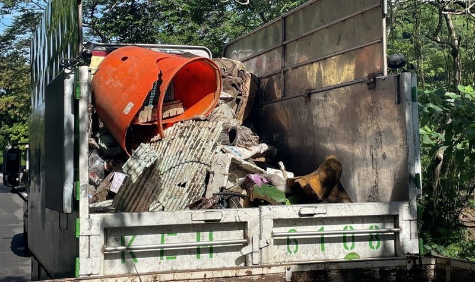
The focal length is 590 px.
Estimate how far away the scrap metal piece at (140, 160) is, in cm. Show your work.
Endpoints: (126, 174), (153, 147)
Real span ≈ 28.7 cm
Apparent span = √((153 − 126)² + (174 − 147)²) = 38 px
Distance = focal length × real span / apparent span = 590 × 28.7 / 38 = 445.6 cm
